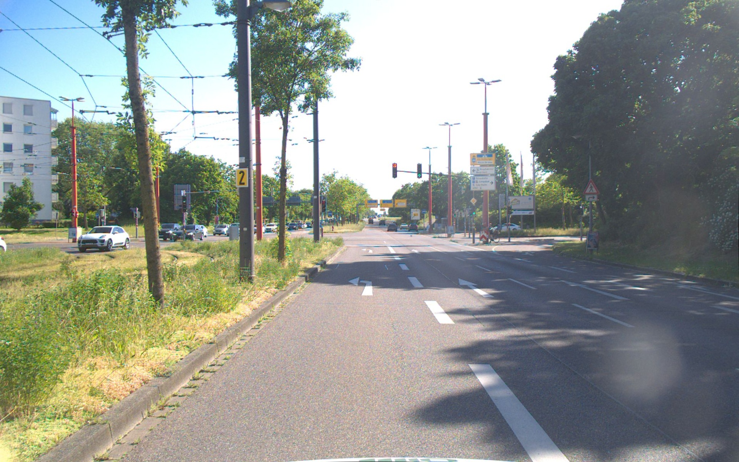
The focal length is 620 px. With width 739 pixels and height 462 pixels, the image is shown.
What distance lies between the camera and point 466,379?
6325mm

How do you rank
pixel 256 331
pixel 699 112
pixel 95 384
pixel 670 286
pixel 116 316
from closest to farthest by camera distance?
pixel 95 384
pixel 116 316
pixel 256 331
pixel 670 286
pixel 699 112

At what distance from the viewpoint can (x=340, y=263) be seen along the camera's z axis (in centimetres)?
2475

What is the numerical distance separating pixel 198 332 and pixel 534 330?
505cm

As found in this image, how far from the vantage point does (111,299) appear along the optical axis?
784 cm

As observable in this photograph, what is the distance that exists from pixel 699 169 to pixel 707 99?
4.29 m

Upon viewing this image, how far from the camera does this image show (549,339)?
8712 millimetres

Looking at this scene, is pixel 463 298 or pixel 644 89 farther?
pixel 644 89

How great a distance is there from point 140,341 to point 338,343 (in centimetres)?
258

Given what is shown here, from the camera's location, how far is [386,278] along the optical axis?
721 inches

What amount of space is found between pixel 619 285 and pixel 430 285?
5379 millimetres

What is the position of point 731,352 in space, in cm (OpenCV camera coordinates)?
(460, 153, 803)

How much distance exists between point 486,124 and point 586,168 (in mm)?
17725

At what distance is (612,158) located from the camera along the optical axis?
2791cm

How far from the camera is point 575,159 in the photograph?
39299mm

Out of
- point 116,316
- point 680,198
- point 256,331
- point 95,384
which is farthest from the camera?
point 680,198

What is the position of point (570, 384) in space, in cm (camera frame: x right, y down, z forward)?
(196, 150, 623)

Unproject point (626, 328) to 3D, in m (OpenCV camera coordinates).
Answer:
(3.91, 1.51, 9.67)

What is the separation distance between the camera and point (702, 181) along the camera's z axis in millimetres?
31563

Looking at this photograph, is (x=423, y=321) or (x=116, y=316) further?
(x=423, y=321)

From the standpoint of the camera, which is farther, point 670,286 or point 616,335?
point 670,286

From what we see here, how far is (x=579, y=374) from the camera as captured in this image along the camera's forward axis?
21.9ft

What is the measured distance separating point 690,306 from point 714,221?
556 inches
